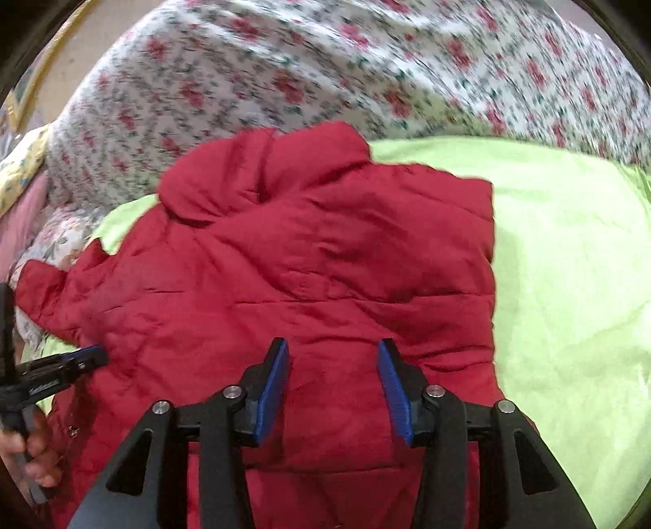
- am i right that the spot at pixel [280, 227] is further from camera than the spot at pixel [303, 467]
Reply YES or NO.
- YES
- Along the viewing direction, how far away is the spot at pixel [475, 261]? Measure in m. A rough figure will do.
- roughly 0.12 meters
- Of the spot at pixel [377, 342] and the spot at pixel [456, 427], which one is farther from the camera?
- the spot at pixel [377, 342]
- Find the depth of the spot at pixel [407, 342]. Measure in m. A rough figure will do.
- roughly 0.13 meters
